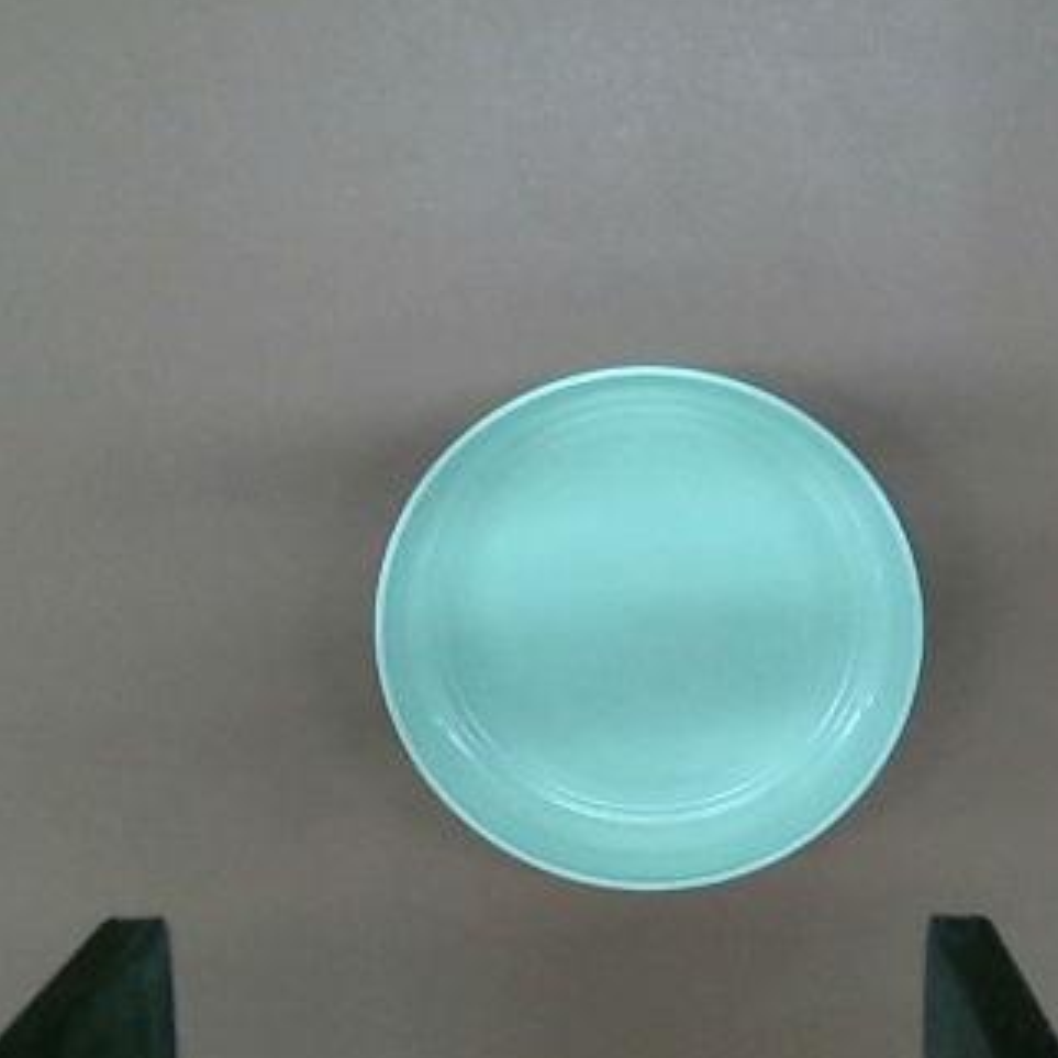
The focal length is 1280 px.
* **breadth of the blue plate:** 7.7 inches
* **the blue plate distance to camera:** 18.9 inches
